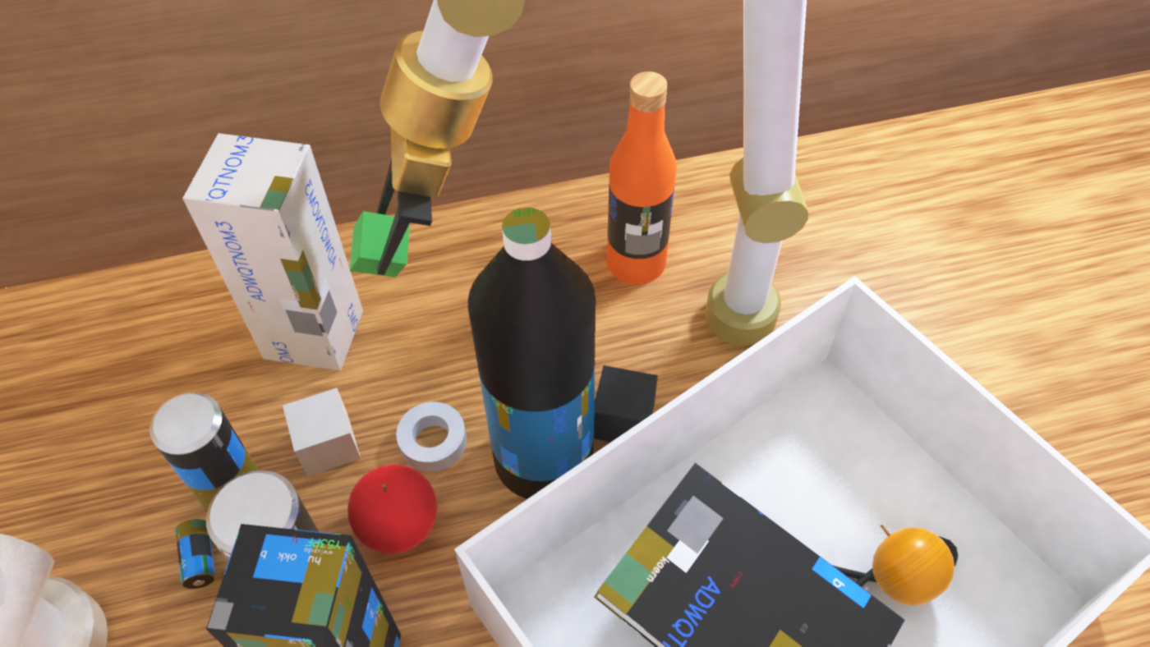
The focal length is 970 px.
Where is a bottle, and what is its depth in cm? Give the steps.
Location: (641, 186)
Edge pixels: (610, 176), (674, 179)
Apparent size = √((674 - 610)² + (179 - 176)²) = 64 px
Real size ≈ 5.7 cm
Depth = focal length · real size / apparent size = 970 · 5.7 / 64 = 86.4 cm
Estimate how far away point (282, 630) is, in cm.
57.1
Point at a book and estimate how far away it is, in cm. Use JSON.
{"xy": [736, 580], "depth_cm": 70.6}
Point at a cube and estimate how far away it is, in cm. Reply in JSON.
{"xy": [374, 245], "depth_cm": 76.4}
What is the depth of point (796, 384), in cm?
89.5
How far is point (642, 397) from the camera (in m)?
0.84
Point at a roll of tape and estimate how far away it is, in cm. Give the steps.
Location: (424, 420)
Edge pixels: (399, 447), (463, 426)
Apparent size = √((463 - 399)² + (447 - 426)²) = 67 px
Real size ≈ 5.8 cm
Depth = focal length · real size / apparent size = 970 · 5.8 / 67 = 84.0 cm
